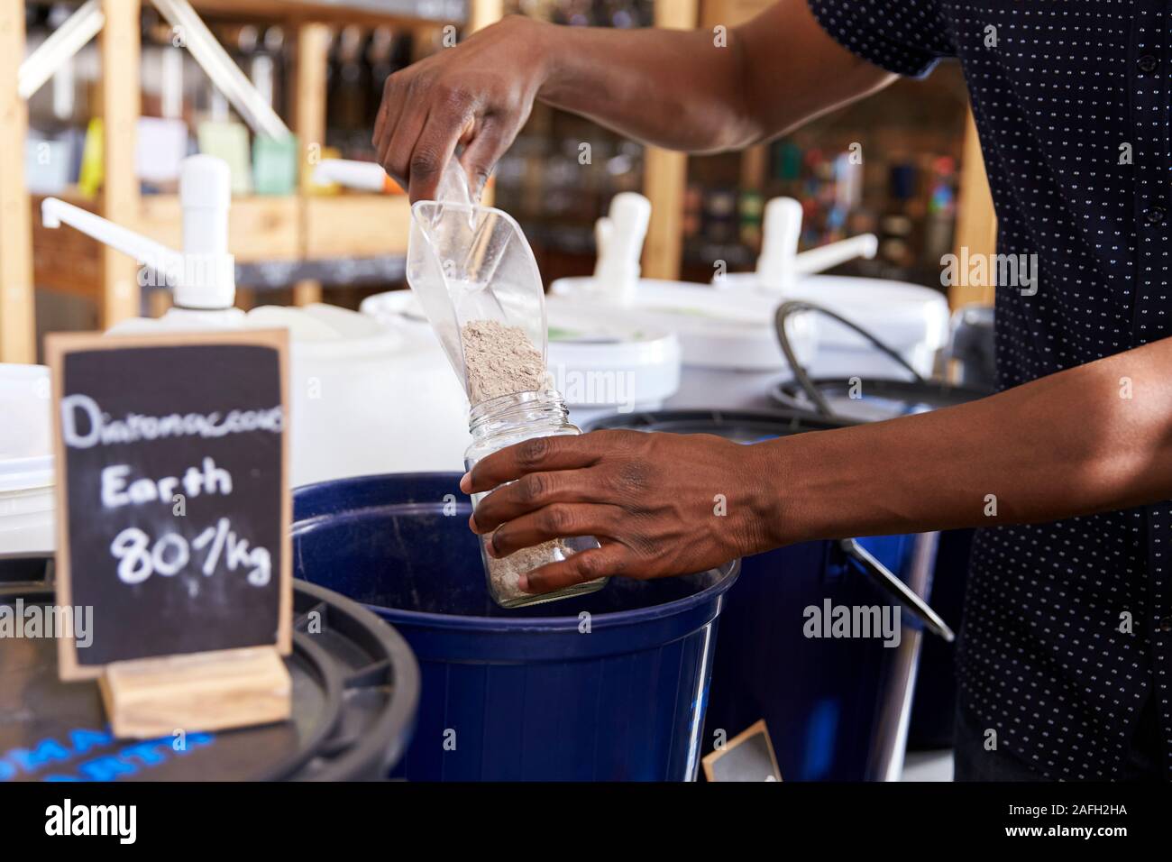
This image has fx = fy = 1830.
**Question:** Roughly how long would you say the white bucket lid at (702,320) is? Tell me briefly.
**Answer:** Looks like 1.1 ft.

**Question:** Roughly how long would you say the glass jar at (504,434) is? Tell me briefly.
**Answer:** Looks like 0.5 ft.

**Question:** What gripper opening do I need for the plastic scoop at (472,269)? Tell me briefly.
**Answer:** Just about 0.3 ft.

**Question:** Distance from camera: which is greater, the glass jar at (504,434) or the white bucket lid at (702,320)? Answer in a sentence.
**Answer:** The white bucket lid is more distant.

